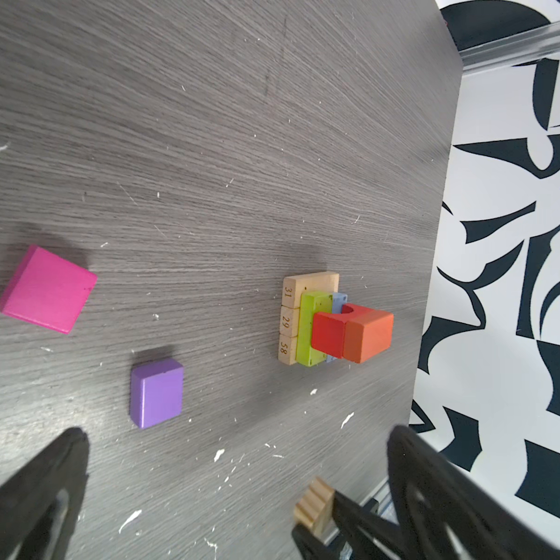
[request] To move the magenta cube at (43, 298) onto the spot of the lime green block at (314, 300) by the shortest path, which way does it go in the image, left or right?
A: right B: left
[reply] A: right
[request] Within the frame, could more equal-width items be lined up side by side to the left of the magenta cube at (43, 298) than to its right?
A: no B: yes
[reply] A: no
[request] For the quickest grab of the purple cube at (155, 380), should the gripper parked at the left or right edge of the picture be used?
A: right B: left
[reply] B: left
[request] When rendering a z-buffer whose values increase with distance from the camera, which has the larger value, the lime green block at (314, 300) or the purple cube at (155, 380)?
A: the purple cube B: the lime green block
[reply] B: the lime green block
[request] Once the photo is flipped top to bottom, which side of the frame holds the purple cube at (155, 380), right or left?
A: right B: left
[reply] B: left
